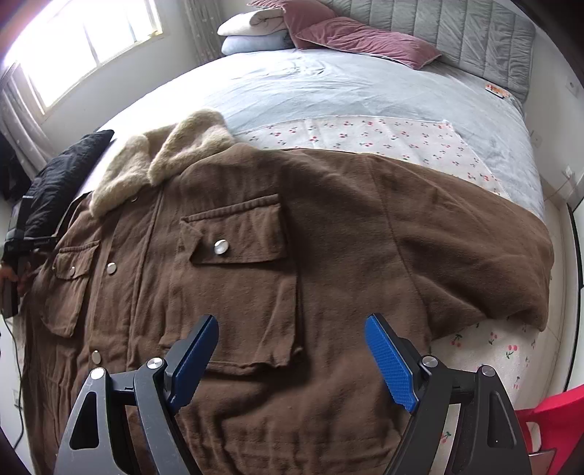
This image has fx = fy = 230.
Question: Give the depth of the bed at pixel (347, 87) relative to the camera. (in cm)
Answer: I'd say 41.8 centimetres.

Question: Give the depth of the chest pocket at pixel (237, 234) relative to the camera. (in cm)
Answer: I'd say 19.7 centimetres.

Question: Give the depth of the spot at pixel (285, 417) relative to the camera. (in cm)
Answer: I'd say 11.9 centimetres.

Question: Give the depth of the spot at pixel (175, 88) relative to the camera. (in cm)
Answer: I'd say 70.4 centimetres.

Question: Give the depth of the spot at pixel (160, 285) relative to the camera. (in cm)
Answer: I'd say 19.0 centimetres.

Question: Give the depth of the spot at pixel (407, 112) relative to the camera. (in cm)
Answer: I'd say 33.6 centimetres.

